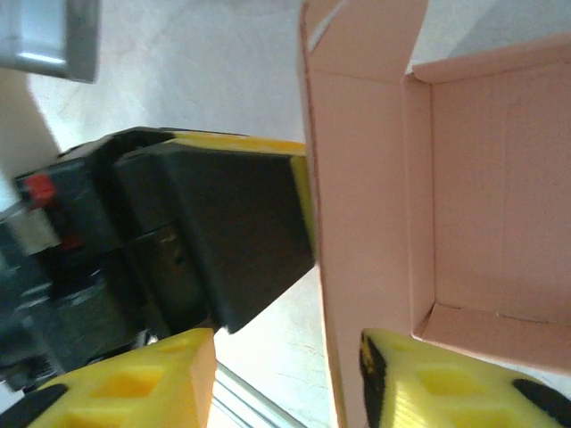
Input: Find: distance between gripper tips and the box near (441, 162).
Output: That's about 16.6 centimetres.
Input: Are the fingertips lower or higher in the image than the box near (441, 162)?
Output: In the image, the fingertips appear lower than the box near (441, 162).
